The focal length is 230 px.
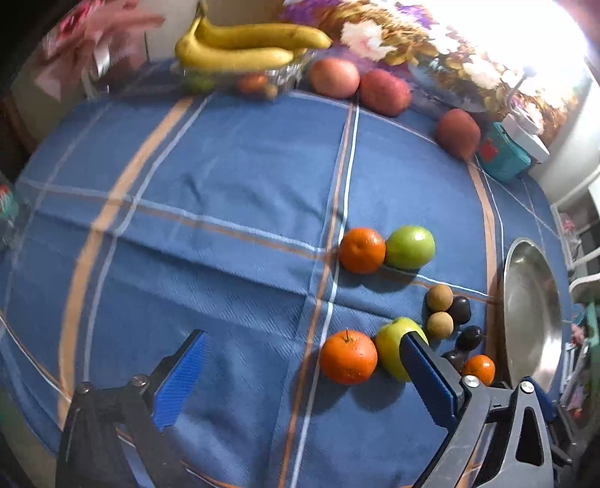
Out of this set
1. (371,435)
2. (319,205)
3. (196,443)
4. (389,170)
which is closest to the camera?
(196,443)

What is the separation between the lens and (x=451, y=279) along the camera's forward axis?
0.20 metres

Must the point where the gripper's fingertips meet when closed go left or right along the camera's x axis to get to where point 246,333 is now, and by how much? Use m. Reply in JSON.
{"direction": "left", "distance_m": 0.041}

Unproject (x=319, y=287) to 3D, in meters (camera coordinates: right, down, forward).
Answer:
(0.012, 0.018, 0.174)

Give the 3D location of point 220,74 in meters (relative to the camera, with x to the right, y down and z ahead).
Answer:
(-0.103, -0.235, 0.199)

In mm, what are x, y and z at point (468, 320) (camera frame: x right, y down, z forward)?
(155, 54, 172)

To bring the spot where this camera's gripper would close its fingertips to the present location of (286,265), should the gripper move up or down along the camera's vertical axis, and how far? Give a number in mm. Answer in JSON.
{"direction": "up", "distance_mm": 33}

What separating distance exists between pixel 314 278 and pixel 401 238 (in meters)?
0.08

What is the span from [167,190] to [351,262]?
0.18 metres

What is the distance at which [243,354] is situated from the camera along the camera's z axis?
0.15m

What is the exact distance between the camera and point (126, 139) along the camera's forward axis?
0.652 feet

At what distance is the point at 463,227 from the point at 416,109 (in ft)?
0.79

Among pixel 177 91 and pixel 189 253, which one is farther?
pixel 177 91

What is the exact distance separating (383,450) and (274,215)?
225 millimetres

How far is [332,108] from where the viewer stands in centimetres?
25.5

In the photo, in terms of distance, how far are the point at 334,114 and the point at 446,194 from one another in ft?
0.57

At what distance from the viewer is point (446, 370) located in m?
0.07

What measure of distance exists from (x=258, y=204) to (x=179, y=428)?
0.645ft

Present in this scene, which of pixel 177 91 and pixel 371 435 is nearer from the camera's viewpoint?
pixel 371 435

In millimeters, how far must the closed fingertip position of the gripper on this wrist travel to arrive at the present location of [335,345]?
28

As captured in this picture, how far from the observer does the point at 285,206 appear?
19.5 centimetres

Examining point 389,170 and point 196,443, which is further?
point 389,170

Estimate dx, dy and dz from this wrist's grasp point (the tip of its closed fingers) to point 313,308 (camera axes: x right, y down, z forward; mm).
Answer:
(8, -1, 39)

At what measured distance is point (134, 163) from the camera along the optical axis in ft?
0.62

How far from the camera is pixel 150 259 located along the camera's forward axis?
0.16 metres

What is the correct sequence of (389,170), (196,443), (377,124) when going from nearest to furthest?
(196,443)
(389,170)
(377,124)

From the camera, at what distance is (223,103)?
0.770 ft
